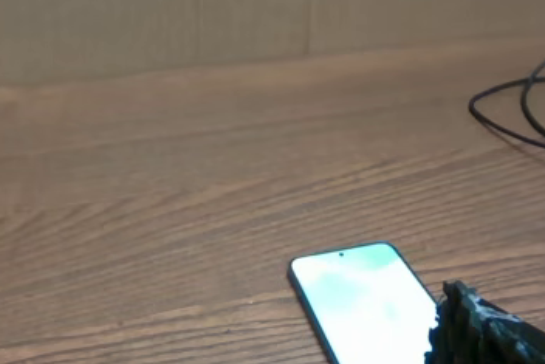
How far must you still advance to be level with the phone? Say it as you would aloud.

Fifteen centimetres.

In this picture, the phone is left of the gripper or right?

Right.

